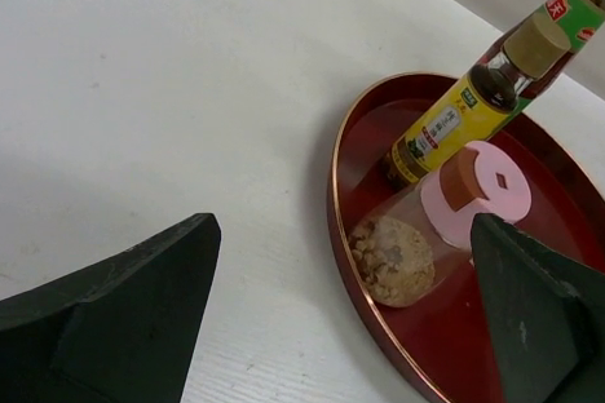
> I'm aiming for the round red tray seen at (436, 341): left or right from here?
From what I can see, right.
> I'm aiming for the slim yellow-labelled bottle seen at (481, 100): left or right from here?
From what I can see, right.
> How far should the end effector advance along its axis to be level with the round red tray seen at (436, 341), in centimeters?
About 3.4 cm.
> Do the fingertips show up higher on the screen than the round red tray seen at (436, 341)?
Yes.
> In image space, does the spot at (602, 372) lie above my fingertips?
No.
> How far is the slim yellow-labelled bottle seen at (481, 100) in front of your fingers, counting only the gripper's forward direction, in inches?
The slim yellow-labelled bottle seen at (481, 100): 5.5 in.
